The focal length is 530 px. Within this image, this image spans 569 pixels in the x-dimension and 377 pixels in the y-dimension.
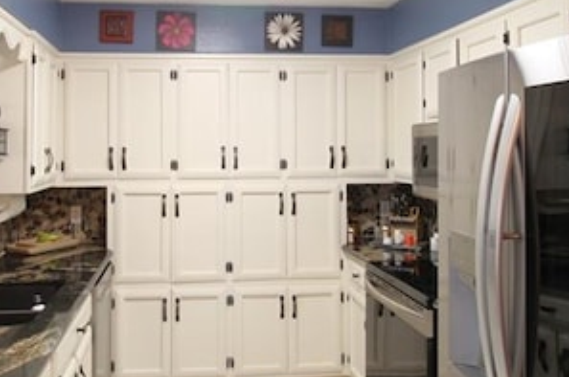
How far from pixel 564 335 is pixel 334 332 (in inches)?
98.1

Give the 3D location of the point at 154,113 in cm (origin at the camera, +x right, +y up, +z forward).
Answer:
(-89, 51, 346)

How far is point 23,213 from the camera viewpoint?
11.4 feet

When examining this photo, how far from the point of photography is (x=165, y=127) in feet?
11.4

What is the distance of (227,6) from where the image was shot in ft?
11.8

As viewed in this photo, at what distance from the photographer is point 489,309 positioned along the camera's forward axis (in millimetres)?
1557

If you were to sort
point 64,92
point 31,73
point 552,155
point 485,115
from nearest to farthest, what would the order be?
point 552,155 → point 485,115 → point 31,73 → point 64,92

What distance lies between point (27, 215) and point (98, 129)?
795 mm

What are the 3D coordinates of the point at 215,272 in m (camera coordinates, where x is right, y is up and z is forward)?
(-0.49, -0.56, 3.60)

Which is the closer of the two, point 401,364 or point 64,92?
point 401,364

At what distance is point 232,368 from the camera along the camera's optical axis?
3.66 m

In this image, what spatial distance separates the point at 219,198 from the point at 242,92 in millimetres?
737

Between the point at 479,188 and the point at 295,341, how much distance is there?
2442mm

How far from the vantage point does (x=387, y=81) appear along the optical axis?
12.3 feet

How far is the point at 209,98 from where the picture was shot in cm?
353

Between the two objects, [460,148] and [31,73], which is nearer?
[460,148]

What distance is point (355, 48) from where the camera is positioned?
3.85 metres

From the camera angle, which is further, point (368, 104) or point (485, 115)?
point (368, 104)

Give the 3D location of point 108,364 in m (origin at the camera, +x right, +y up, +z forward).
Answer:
(-1.11, -1.09, 3.27)

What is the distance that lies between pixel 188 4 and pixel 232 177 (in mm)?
1239

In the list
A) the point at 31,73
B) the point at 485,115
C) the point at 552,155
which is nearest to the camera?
the point at 552,155

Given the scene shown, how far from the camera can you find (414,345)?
2618mm

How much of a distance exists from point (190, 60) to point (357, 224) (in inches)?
66.5
